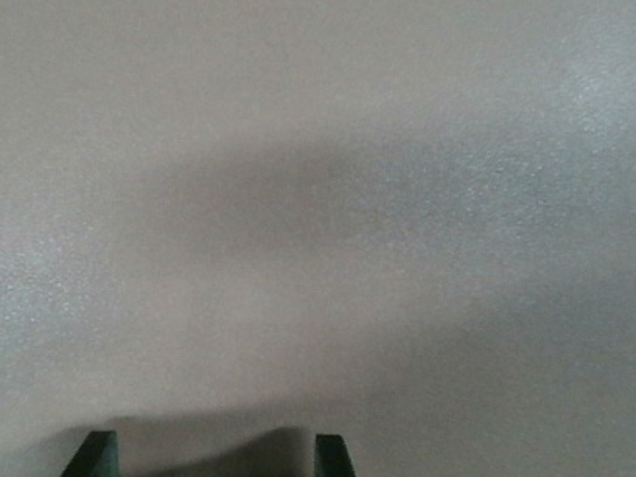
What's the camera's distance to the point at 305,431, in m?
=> About 0.167 m
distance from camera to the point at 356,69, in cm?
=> About 17.2 cm
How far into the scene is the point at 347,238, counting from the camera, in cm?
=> About 17.0 cm
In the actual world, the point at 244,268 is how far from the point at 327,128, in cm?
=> About 4.5 cm
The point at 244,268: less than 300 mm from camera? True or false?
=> True
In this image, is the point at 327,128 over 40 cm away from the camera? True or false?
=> False
